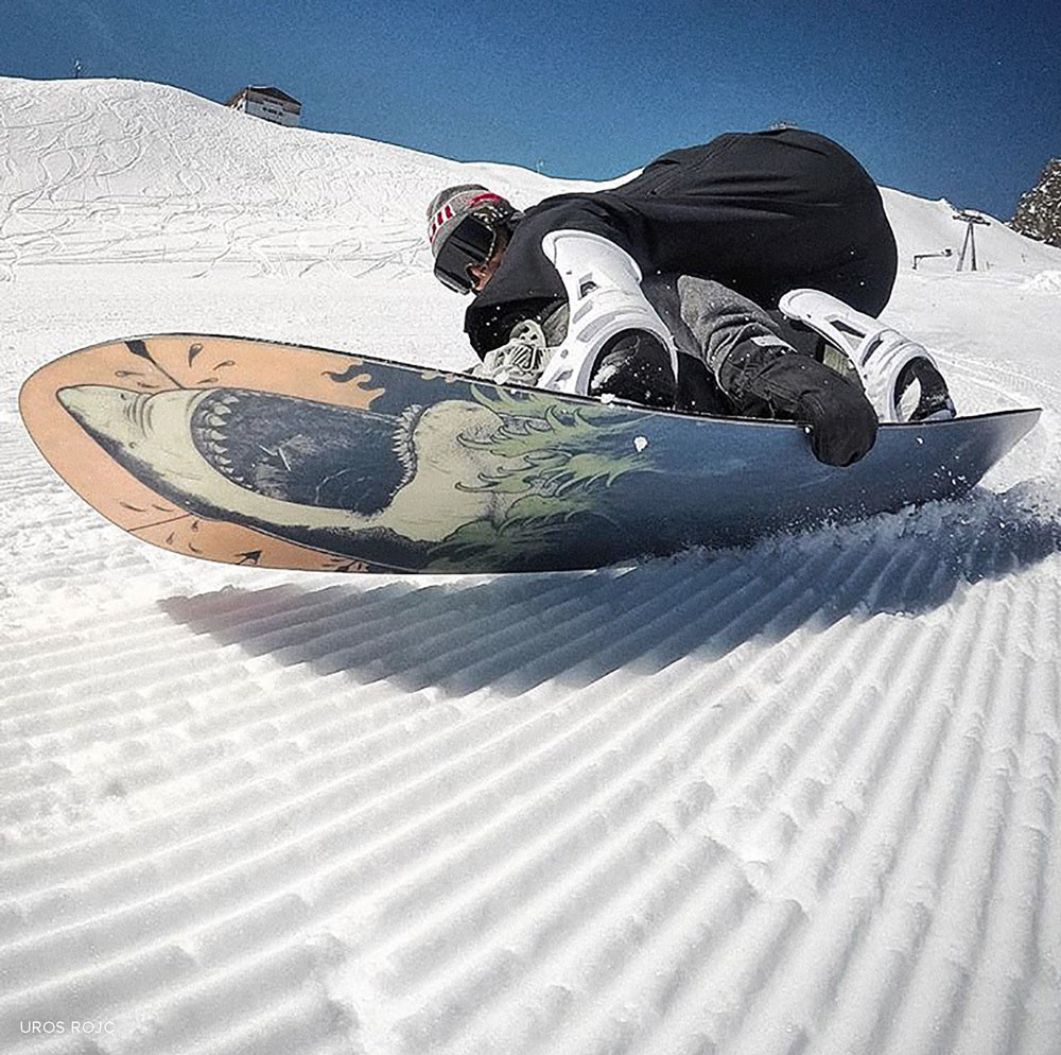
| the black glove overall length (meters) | 0.26 |
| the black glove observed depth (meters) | 1.92 |
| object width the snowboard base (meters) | 0.27 |
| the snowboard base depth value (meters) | 1.78 |
